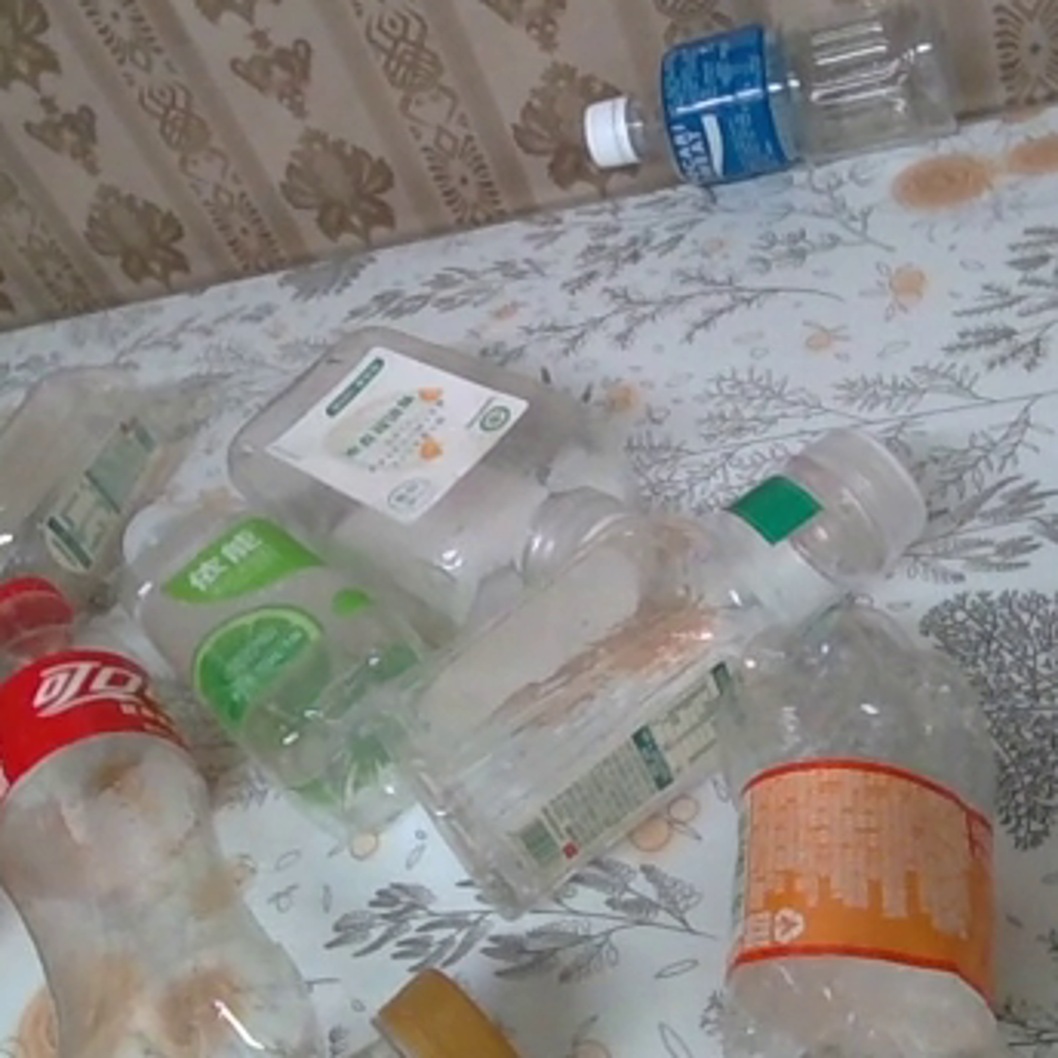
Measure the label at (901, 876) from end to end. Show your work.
Physical size: about 5.2 cm
Opposite edges: (741, 855), (991, 888)
Size in pixels = sqrt((991 - 741)^2 + (888 - 855)^2) = 252 px
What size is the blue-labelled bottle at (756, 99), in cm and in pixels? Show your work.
Physical size: about 15.6 cm
Opposite edges: (589, 139), (942, 55)
Size in pixels = sqrt((942 - 589)^2 + (139 - 55)^2) = 363 px
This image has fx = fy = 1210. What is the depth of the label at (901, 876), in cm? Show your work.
Depth = focal length * physical size / size in pixels = 1210 * 5.2 / 252 = 25.0 cm
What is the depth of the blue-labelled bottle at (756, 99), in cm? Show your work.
Depth = focal length * physical size / size in pixels = 1210 * 15.6 / 363 = 52.0 cm
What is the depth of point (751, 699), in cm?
28.8
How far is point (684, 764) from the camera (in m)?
0.32
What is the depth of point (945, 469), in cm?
38.4
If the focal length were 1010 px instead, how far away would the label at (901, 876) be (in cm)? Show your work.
Depth = focal length * physical size / size in pixels = 1010 * 5.2 / 252 = 20.8 cm
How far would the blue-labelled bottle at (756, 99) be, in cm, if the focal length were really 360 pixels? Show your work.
Depth = focal length * physical size / size in pixels = 360 * 15.6 / 363 = 15.5 cm
